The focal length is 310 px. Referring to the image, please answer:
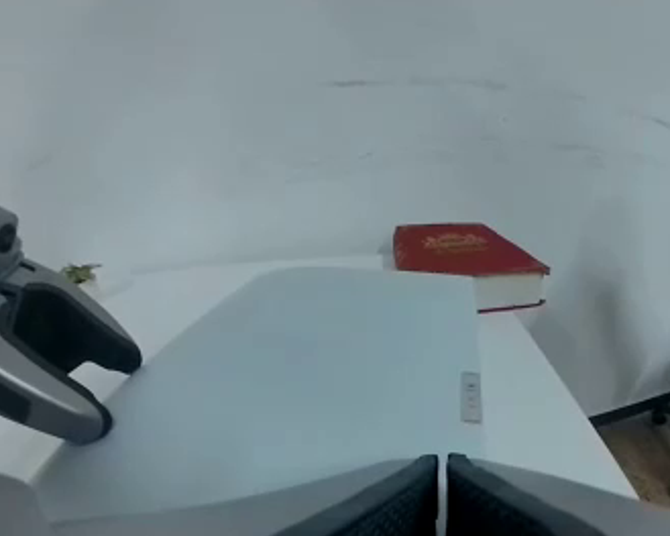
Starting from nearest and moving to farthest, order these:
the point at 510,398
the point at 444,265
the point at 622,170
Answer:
the point at 510,398
the point at 444,265
the point at 622,170

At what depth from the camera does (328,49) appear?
52.3 centimetres

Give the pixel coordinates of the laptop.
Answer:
[286, 357]

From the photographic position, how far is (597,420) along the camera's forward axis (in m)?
0.724

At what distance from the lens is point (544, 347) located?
0.659 m

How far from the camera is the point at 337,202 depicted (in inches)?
24.08

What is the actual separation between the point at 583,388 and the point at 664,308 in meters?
0.376

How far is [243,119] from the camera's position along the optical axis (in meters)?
0.584

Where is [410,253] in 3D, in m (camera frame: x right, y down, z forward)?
(0.105, -0.021, 0.431)

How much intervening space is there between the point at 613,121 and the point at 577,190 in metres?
0.186

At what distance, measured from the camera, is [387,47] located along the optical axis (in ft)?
1.662

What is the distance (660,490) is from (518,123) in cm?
118.9

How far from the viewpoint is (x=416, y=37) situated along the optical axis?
19.34 inches

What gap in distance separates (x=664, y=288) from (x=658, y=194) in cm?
30.7

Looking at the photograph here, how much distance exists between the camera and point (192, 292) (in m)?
0.563

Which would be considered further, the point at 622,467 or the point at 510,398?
the point at 622,467

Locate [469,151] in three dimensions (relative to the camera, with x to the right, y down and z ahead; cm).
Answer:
(24.5, -23.3, 54.2)

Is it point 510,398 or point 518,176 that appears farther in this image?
point 518,176
